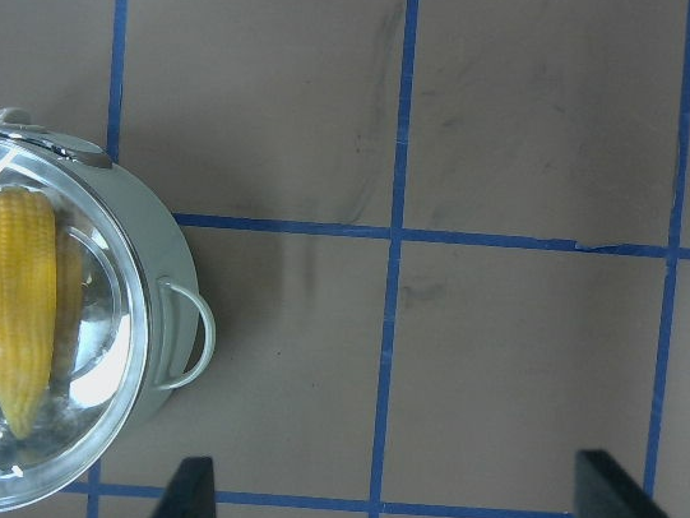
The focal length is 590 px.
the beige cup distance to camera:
Not visible
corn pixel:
[13, 297]
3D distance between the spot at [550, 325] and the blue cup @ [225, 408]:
No blue cup in this image
